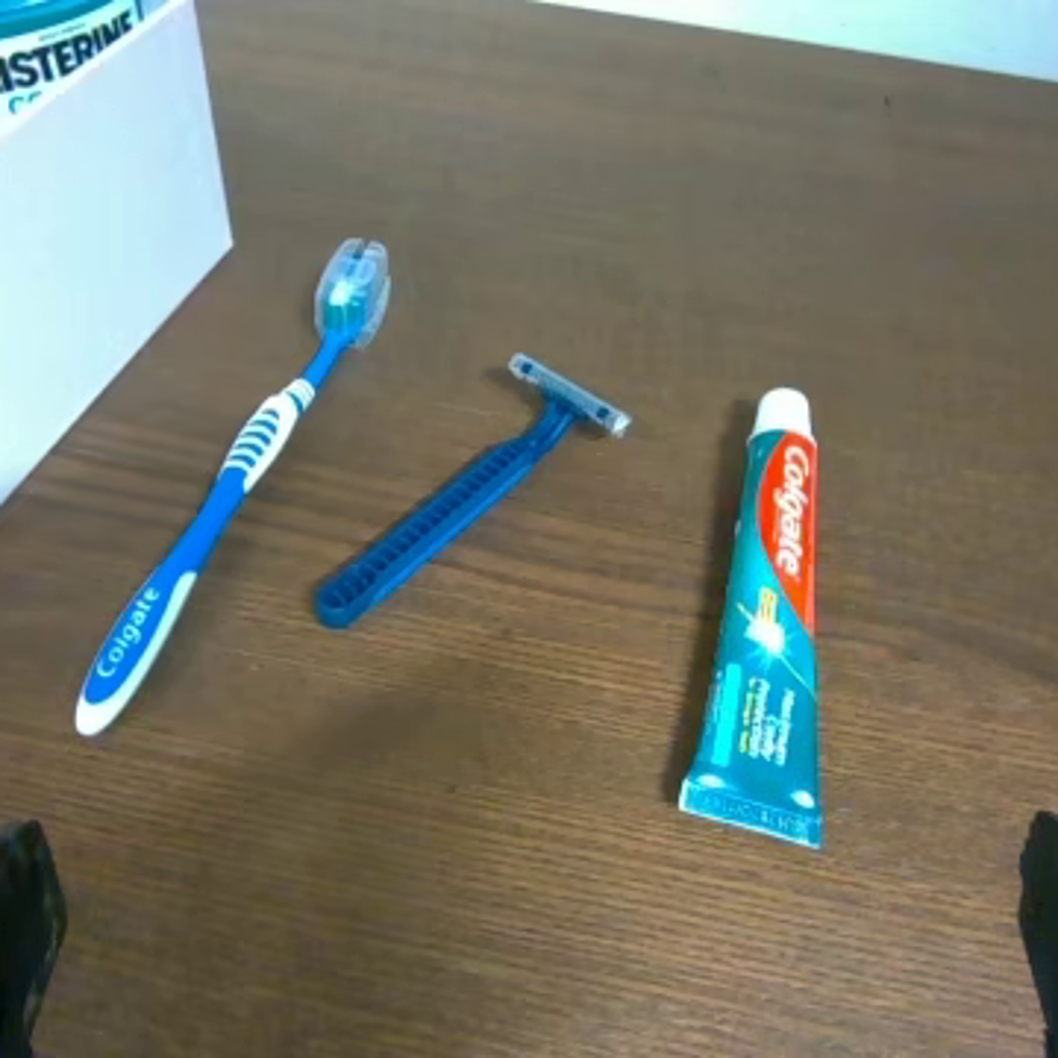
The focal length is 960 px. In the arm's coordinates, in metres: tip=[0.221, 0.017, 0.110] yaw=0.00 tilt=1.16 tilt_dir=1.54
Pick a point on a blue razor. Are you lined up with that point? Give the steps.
Blue razor: at (360, 586)
Spot straight below the gripper: below the image
Gap right in the image ≈ -0.036 m
Gap up in the image ≈ 0.126 m
Image right, in the arm's axes = (cos(yaw), sin(yaw)) = (cos(0.00), sin(0.00)) = (1.000, 0.000)
Image up, in the arm's axes = (-sin(yaw), cos(yaw)) = (0.000, 1.000)
Move = gap right × image right + gap up × image up = -0.036 × (1.000, 0.000) + 0.126 × (0.000, 1.000) = (-0.036, 0.126) m
Goal = tip + move = (0.221, 0.017) + (-0.036, 0.126) = (0.185, 0.143) m
Distance to move = √((-0.036)² + 0.126²) = 0.131 m
Lined up (within 0.02 m)? 0.131 ≥ 0.02, so no
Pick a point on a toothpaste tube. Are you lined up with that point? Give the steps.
Toothpaste tube: at (750, 789)
Spot straight below the gripper: below the image
Gap right in the image ≈ 0.065 m
Gap up in the image ≈ 0.069 m
Image right, in the arm's axes = (cos(yaw), sin(yaw)) = (cos(0.00), sin(0.00)) = (1.000, 0.000)
Image up, in the arm's axes = (-sin(yaw), cos(yaw)) = (0.000, 1.000)
Move = gap right × image right + gap up × image up = 0.065 × (1.000, 0.000) + 0.069 × (0.000, 1.000) = (0.065, 0.069) m
Goal = tip + move = (0.221, 0.017) + (0.065, 0.069) = (0.286, 0.086) m
Distance to move = √(0.065² + 0.069²) = 0.095 m
Lined up (within 0.02 m)? 0.095 ≥ 0.02, so no
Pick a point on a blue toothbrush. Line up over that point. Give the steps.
Blue toothbrush: at (354, 292)
Spot straight below the gripper: below the image
Gap right in the image ≈ -0.051 m
Gap up in the image ≈ 0.239 m
Image right, in the arm's axes = (cos(yaw), sin(yaw)) = (cos(0.00), sin(0.00)) = (1.000, 0.000)
Image up, in the arm's axes = (-sin(yaw), cos(yaw)) = (0.000, 1.000)
Move = gap right × image right + gap up × image up = -0.051 × (1.000, 0.000) + 0.239 × (0.000, 1.000) = (-0.051, 0.239) m
Goal = tip + move = (0.221, 0.017) + (-0.051, 0.239) = (0.170, 0.256) m
Distance to move = √((-0.051)² + 0.239²) = 0.244 m
Already lined up (within 0.02 m)? 0.244 ≥ 0.02, so no
